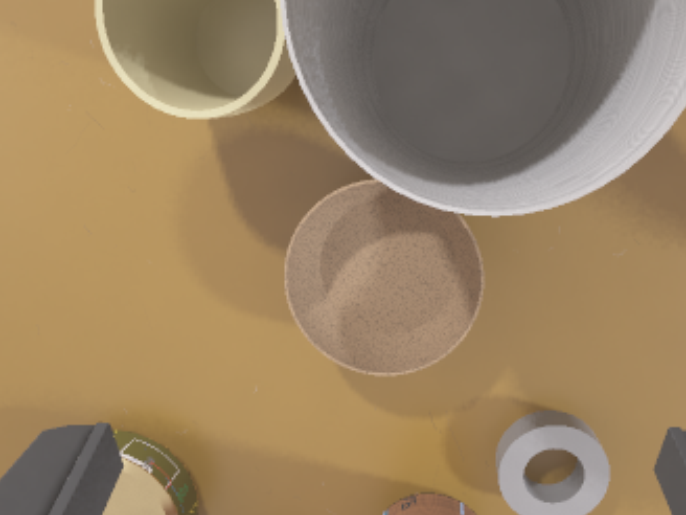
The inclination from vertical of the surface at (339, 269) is 90°.
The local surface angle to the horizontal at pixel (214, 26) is 0°.
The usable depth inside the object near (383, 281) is 1.2 in.
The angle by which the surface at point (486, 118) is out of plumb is 90°.
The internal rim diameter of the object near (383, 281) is 3.5 in.
